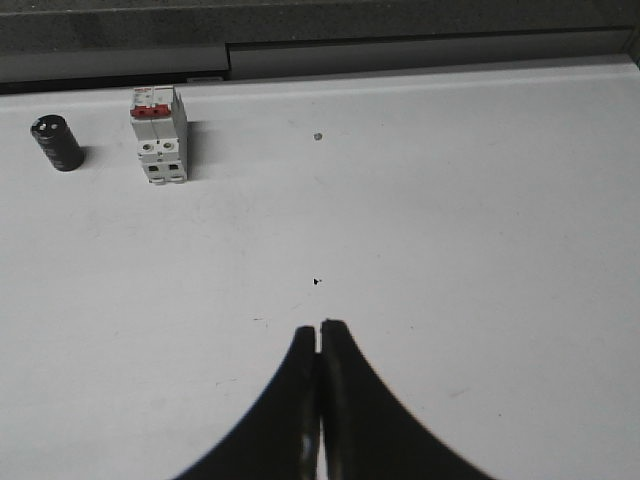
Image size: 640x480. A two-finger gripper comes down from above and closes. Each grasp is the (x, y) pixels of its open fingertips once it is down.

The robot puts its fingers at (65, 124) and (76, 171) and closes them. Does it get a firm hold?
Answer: Yes

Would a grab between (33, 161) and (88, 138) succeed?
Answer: Yes

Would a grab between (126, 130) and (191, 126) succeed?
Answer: Yes

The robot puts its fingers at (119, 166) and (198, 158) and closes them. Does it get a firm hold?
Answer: No

